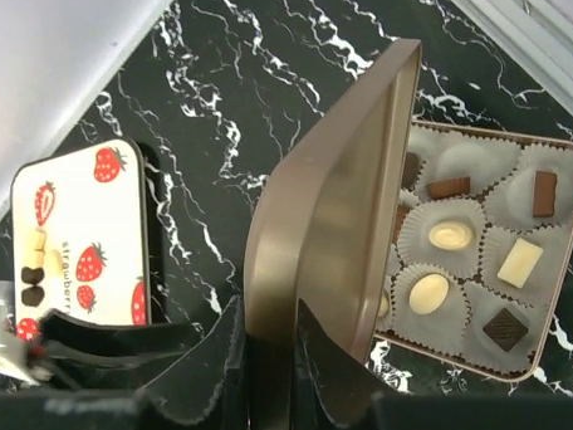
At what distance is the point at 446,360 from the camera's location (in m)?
0.42

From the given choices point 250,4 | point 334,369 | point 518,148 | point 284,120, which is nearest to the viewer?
point 334,369

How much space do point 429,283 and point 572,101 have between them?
190 millimetres

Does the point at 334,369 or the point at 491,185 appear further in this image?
the point at 491,185

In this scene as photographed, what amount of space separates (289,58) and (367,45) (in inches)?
3.48

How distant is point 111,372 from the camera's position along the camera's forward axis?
1.127ft

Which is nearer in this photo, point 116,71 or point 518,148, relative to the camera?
point 518,148

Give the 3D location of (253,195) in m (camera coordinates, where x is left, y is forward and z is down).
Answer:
(0.037, 0.548, -0.021)

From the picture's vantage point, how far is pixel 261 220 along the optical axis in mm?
108

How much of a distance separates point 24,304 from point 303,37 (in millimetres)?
541

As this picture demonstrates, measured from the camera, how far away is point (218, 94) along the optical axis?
586 millimetres

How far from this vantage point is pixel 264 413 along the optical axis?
11.6 cm

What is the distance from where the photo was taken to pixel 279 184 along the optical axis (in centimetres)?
11.3

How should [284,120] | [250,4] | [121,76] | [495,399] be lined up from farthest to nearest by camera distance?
[121,76] > [250,4] > [284,120] > [495,399]

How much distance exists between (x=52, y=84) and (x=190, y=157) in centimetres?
24.3

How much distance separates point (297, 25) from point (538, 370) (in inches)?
16.25

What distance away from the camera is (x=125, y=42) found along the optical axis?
668mm

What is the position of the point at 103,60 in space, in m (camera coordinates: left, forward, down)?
(0.251, 0.679, -0.211)

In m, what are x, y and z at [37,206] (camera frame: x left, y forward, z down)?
(0.370, 0.718, -0.012)

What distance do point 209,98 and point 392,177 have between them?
0.37m

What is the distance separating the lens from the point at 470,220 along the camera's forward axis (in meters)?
0.42

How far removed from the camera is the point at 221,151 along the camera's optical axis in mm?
576

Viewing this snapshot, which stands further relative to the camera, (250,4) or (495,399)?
(250,4)
